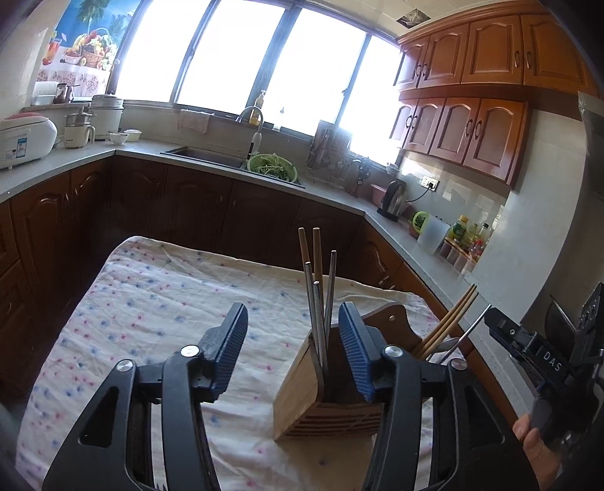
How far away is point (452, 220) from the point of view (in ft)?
3.83

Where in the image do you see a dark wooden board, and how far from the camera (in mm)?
(389,321), 201 mm

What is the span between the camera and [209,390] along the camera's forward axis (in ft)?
0.21

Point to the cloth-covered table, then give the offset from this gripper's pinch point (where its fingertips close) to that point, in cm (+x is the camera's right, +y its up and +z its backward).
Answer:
(158, 302), offset (-21.1, -5.2, -19.3)

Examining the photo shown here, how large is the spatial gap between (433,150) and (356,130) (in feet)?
2.57

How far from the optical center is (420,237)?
966mm

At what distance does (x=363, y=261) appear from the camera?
112.2 cm

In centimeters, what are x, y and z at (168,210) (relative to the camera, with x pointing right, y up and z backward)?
(-64.0, 19.7, -109.7)

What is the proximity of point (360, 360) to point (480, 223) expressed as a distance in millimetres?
1337

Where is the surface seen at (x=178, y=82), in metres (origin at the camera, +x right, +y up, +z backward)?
(-0.880, 1.297, -1.331)

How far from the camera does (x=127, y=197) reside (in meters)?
1.02

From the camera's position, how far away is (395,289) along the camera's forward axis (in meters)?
0.84

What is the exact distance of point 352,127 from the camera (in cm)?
166.2

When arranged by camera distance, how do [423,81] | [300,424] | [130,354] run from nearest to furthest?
[300,424]
[130,354]
[423,81]

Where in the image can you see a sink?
(204, 155)

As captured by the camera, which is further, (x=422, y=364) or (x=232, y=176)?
(x=232, y=176)

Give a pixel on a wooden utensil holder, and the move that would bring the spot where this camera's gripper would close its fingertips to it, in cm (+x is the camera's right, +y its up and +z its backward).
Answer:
(302,392), offset (1.0, -9.1, -4.4)

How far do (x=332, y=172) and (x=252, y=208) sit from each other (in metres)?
0.66

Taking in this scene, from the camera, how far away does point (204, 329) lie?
1.035 ft

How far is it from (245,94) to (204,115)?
385mm

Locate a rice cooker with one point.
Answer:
(22,139)

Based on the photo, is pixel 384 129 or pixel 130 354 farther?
pixel 384 129

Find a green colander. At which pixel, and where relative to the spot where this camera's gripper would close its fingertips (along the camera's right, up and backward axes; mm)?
(270, 166), offset (-120, 514, -1185)
